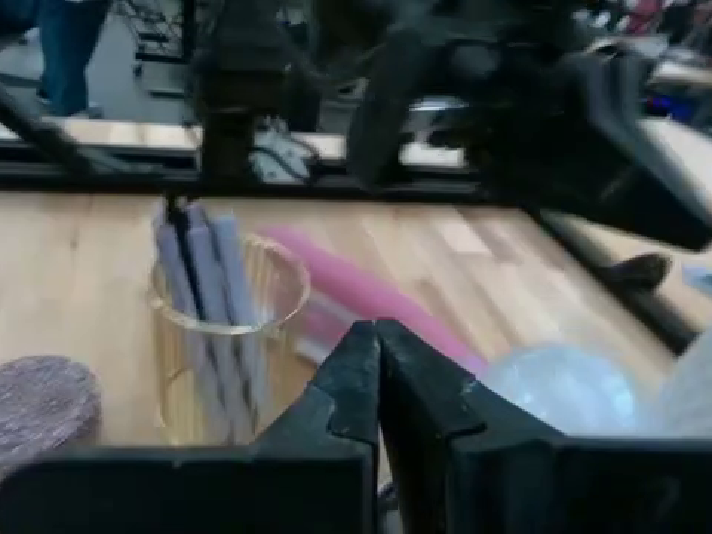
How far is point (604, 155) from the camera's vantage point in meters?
0.173

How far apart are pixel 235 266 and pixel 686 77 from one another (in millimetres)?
2767

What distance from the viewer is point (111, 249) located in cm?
38.6

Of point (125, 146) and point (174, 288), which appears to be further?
point (125, 146)

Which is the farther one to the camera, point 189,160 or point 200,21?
point 189,160

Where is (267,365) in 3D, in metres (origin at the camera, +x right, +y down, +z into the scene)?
(-0.046, 0.051, 0.247)

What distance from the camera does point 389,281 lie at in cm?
43.0

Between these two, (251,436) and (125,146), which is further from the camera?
(125,146)

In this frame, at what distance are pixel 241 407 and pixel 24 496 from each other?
0.756ft

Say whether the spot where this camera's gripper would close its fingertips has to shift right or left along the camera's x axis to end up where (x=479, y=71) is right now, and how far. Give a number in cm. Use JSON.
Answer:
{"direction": "right", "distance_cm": 3.9}

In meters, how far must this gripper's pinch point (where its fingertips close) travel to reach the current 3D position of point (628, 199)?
0.120

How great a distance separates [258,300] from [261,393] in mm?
51

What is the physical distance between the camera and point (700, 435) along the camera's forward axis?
0.263 metres

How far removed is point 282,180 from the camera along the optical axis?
49.9cm

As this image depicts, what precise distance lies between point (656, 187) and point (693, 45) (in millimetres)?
3371

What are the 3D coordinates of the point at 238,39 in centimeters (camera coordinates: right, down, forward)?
(-10.1, -19.5, 40.1)

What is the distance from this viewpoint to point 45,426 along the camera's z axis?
21.5cm

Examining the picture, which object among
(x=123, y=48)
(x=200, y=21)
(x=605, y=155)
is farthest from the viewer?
(x=123, y=48)

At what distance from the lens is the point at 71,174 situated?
1.423ft

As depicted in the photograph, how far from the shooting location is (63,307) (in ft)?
1.060

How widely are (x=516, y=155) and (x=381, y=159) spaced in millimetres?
66

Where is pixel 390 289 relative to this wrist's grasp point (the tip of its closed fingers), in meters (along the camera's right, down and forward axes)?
(0.017, -0.003, 0.198)

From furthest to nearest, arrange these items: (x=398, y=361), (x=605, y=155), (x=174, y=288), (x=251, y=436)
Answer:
(x=251, y=436) > (x=174, y=288) > (x=605, y=155) > (x=398, y=361)

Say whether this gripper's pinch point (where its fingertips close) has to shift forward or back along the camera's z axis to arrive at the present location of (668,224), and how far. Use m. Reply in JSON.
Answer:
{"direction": "forward", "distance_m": 0.061}

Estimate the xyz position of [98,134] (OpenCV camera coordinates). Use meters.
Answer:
(-0.304, -0.157, 0.544)

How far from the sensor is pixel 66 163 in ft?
1.402

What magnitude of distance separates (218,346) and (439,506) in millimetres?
168
